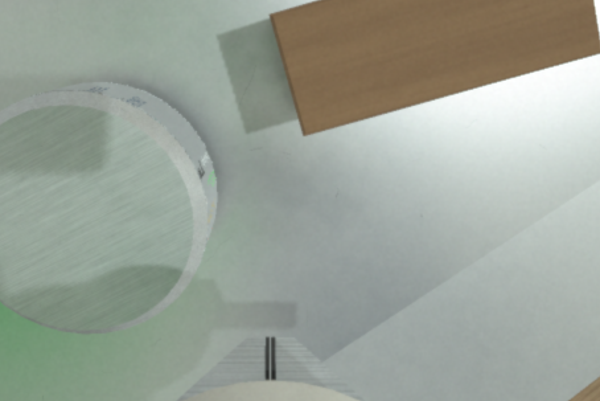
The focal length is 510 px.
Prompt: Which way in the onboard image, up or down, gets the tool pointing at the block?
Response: up

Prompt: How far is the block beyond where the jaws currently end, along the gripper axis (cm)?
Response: 2.0 centimeters

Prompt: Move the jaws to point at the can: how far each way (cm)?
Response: 6.0 centimeters to the left, 3.1 centimeters up

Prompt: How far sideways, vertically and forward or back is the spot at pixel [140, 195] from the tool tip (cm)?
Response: 4.1 centimeters to the left, 3.5 centimeters up, 2.8 centimeters forward

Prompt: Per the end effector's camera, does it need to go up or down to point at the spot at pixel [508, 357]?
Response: down

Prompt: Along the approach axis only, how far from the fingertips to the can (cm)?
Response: 2.8 centimeters

